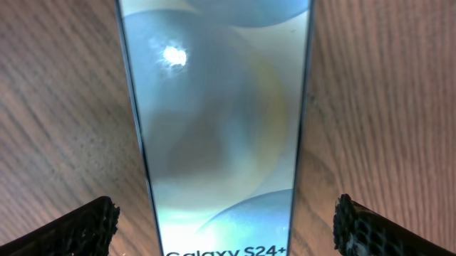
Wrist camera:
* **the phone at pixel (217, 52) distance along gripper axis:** 2.8 cm
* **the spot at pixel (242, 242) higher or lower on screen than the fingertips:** lower
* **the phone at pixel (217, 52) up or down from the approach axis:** up
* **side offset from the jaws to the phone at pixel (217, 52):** 0.4 cm left
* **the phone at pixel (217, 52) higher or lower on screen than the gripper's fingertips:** higher
